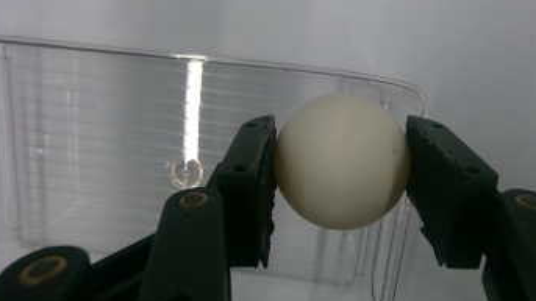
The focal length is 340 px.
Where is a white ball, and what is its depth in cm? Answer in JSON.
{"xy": [341, 156], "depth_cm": 8.0}
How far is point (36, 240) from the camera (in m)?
0.255
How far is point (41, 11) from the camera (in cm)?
22.0
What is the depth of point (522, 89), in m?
0.213
